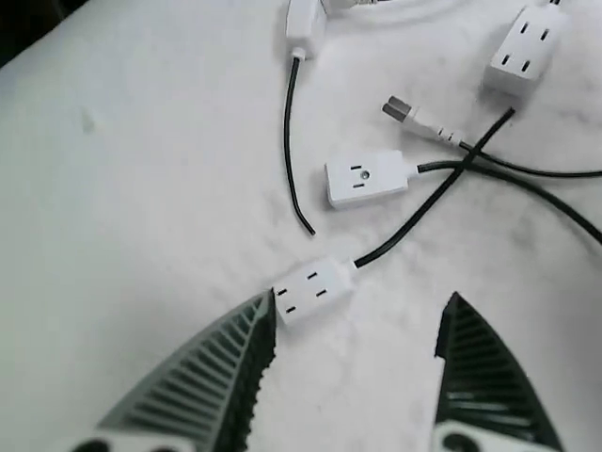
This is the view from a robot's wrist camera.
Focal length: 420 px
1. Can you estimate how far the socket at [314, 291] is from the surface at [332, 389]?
61 mm
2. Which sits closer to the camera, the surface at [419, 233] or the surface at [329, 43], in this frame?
The surface at [419, 233]
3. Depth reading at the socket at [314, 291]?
279 mm
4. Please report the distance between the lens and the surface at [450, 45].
282 mm
